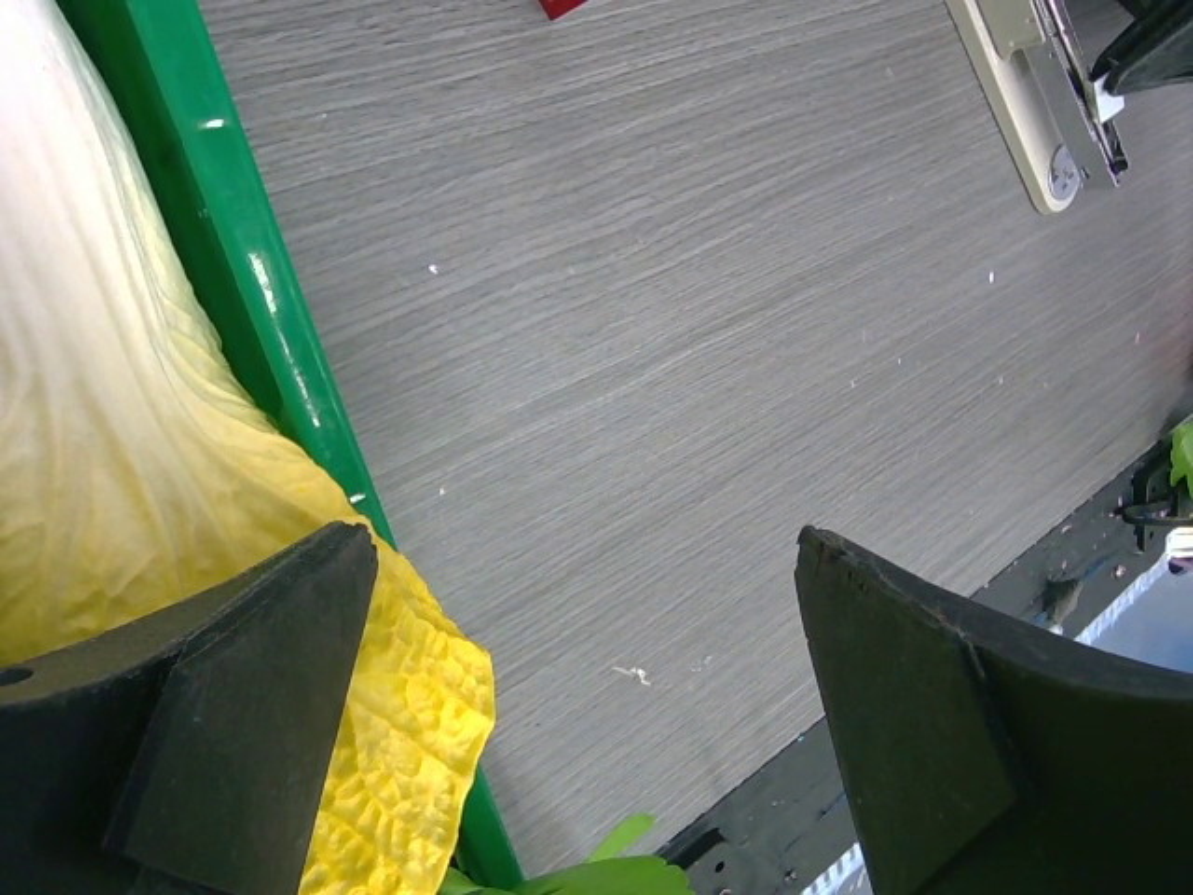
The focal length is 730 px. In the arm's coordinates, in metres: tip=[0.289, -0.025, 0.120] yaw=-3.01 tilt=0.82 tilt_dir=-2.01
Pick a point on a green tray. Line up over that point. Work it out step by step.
Green tray: pixel (151, 47)
Going straight down, the gripper lands at: (416, 445)
Offset right in the image ≈ -0.066 m
Offset up in the image ≈ 0.093 m
Image right, in the arm's axes = (cos(yaw), sin(yaw)) = (cos(-3.01), sin(-3.01)) = (-0.991, -0.131)
Image up, in the arm's axes = (-sin(yaw), cos(yaw)) = (0.131, -0.991)
Move = offset right * image right + offset up * image up = -0.066 * (-0.991, -0.131) + 0.093 * (0.131, -0.991) = (0.078, -0.084) m
Target = tip + move = (0.289, -0.025) + (0.078, -0.084) = (0.367, -0.109) m
Distance to move = sqrt(0.078^2 + (-0.084)^2) = 0.115 m
Lined up before the move (within 0.02 m)? 0.115 >= 0.02, so no
